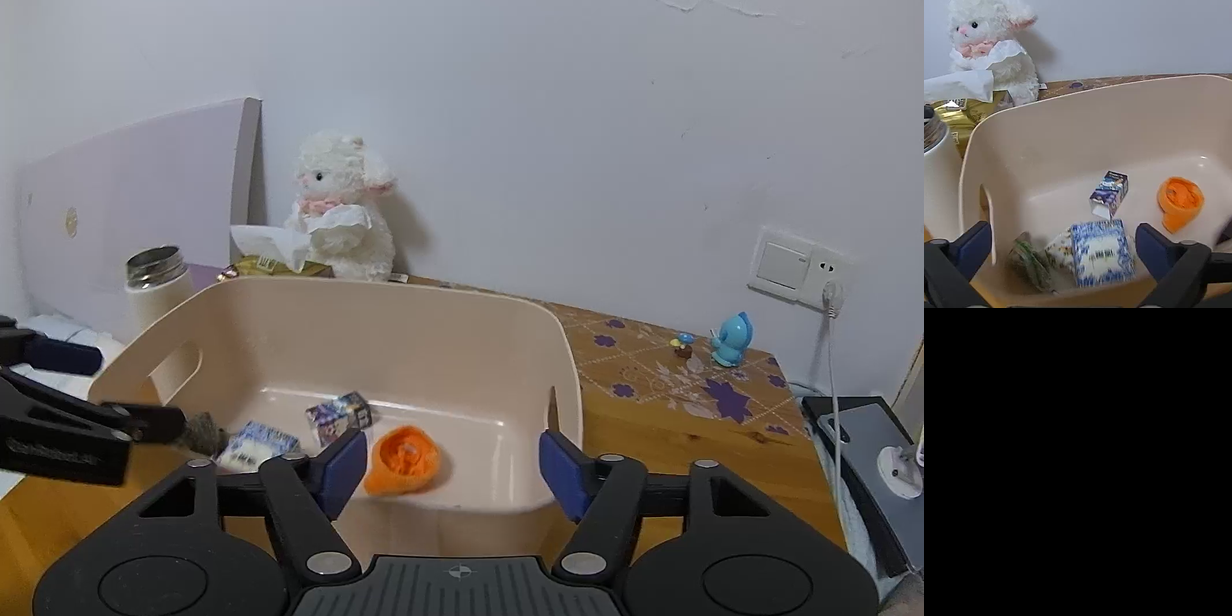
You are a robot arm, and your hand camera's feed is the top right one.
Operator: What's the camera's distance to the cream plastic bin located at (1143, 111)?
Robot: Around 31.6 cm.
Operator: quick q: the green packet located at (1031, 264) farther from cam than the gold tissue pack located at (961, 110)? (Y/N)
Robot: N
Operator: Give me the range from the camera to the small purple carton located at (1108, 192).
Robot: 30.4 cm or so.
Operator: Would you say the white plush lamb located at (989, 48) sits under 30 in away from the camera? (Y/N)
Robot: Y
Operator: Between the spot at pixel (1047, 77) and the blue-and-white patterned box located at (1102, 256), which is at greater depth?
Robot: I'd go with the spot at pixel (1047, 77).
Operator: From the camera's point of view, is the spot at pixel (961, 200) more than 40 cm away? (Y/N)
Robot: N
